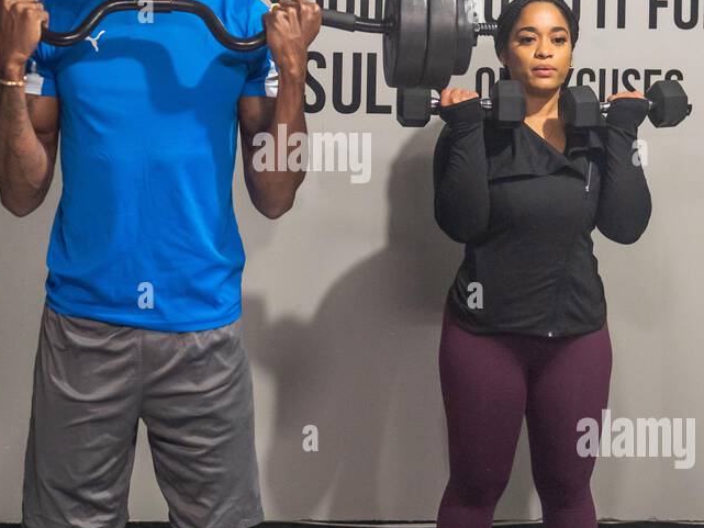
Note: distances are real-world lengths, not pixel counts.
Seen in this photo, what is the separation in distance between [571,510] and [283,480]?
859mm

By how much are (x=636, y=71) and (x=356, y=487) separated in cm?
143

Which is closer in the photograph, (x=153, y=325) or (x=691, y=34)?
(x=153, y=325)

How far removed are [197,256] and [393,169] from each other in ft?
3.49

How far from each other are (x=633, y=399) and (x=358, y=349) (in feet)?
2.65

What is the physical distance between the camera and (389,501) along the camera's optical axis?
344cm

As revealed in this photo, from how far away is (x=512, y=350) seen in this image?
291 centimetres

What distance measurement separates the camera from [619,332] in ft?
11.3

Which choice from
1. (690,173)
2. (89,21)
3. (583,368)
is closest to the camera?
(89,21)

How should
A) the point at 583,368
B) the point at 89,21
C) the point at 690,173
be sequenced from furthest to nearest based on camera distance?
the point at 690,173 > the point at 583,368 > the point at 89,21

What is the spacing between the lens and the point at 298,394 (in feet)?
11.1

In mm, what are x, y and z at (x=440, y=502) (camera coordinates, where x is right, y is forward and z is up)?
(234, 3188, -630)

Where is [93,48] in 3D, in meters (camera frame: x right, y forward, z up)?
(-0.52, 2.37, 0.44)

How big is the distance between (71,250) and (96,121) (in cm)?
27

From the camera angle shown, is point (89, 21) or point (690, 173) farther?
point (690, 173)

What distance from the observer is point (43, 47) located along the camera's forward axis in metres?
2.39

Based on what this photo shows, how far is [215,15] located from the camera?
2.32 metres

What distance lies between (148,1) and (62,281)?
1.97 feet

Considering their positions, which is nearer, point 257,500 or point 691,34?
point 257,500

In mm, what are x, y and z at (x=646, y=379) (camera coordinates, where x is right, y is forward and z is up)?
(847, 3470, -330)

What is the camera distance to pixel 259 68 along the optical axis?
96.8 inches

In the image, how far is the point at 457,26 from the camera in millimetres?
2440

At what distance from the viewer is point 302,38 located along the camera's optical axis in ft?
7.63
